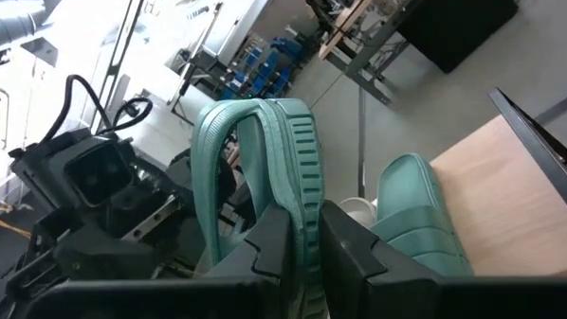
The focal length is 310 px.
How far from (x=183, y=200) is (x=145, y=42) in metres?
4.82

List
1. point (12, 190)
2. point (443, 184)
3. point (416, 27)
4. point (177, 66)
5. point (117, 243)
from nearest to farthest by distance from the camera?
point (117, 243) → point (443, 184) → point (416, 27) → point (12, 190) → point (177, 66)

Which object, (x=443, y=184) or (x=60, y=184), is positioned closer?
(x=60, y=184)

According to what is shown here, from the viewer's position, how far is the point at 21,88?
291.6cm

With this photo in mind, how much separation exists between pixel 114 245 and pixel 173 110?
16.602 feet

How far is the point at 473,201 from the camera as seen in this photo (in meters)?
0.33

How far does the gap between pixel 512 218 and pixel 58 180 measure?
400 mm

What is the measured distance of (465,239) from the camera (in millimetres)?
307

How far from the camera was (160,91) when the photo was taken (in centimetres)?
484.7

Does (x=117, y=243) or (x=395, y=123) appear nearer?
(x=117, y=243)

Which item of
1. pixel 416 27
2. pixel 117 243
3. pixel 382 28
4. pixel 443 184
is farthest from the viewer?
pixel 382 28

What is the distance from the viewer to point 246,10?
486.2 centimetres

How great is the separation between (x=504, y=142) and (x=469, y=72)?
7.449 feet

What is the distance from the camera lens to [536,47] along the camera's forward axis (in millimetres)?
1819

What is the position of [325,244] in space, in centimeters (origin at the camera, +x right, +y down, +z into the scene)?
(1.2, 2.4, 8.6)

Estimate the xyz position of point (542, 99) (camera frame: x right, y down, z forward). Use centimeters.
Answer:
(132.9, -30.6, 158.5)

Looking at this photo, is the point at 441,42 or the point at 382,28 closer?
the point at 441,42

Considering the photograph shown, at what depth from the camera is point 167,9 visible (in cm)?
466.4

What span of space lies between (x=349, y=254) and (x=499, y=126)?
0.37 m

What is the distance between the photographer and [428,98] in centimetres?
249.2

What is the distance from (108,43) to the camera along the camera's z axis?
3.00 m

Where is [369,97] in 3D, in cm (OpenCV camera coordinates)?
(97.9, -70.5, 353.8)

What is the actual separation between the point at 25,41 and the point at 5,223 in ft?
9.85
